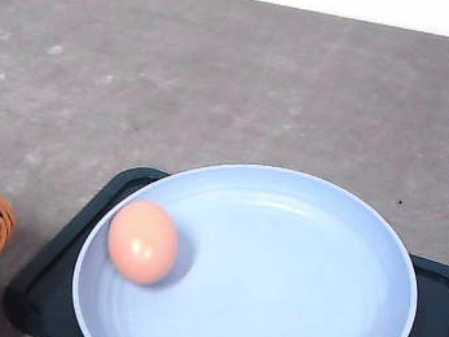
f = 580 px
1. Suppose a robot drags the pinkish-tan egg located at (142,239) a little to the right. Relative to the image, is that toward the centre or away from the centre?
Toward the centre
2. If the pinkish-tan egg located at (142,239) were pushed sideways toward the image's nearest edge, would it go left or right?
Left
